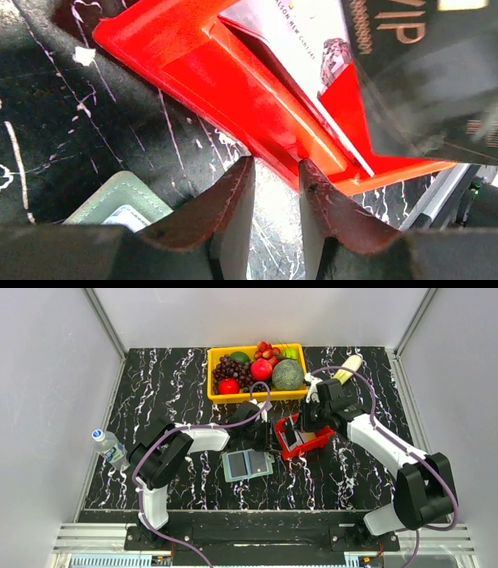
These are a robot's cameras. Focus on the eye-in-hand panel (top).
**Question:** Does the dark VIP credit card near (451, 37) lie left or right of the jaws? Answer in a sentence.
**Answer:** That's right.

